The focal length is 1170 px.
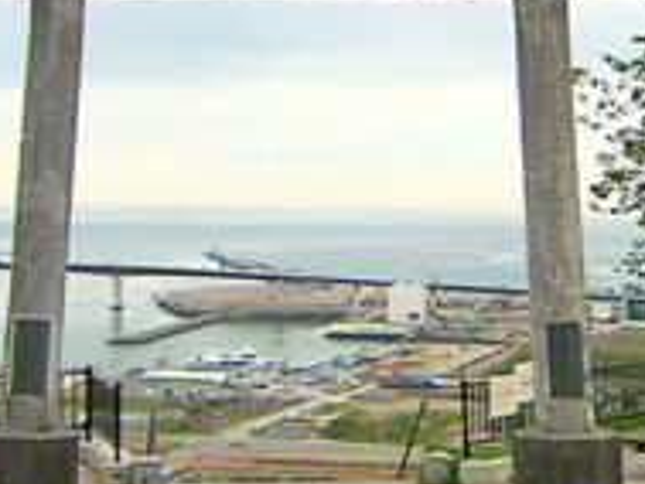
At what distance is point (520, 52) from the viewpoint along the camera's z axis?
10463mm

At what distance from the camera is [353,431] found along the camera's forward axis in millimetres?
34618

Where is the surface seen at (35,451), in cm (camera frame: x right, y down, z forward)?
(-232, 167, 956)

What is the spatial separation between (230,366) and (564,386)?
161 ft

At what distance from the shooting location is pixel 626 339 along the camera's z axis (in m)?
60.8

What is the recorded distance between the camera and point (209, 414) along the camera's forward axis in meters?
39.0

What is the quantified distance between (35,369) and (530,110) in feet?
15.7

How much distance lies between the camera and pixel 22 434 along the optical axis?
9.70 meters

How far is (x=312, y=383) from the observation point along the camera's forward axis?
167 feet

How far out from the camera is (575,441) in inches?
391

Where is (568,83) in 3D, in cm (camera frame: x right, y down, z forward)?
(217, -142, 1043)

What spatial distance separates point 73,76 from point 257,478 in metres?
11.0

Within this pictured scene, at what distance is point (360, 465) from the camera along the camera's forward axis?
2496 cm

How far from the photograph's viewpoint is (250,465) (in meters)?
26.1

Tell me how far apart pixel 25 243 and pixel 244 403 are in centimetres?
3324

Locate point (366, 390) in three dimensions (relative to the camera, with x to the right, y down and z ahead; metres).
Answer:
(1.67, 5.71, 46.93)
